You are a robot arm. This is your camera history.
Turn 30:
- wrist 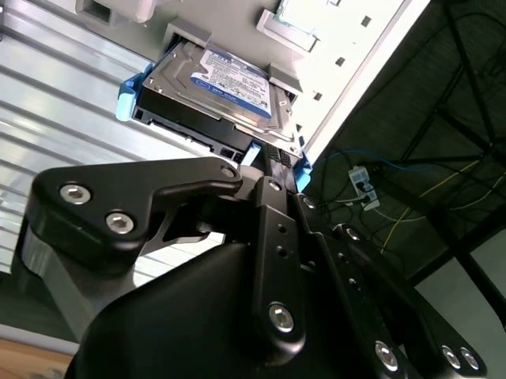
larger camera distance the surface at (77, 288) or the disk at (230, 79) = the disk at (230, 79)
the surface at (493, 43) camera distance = 105 cm
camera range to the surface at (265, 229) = 9 cm
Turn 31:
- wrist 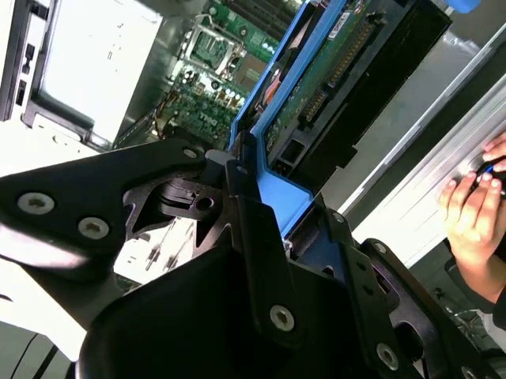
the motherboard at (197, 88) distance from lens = 41 cm
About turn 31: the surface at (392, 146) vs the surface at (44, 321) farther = the surface at (392, 146)
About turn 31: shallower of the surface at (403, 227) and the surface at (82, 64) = the surface at (82, 64)
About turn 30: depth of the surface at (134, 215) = 8 cm
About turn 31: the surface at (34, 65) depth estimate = 27 cm
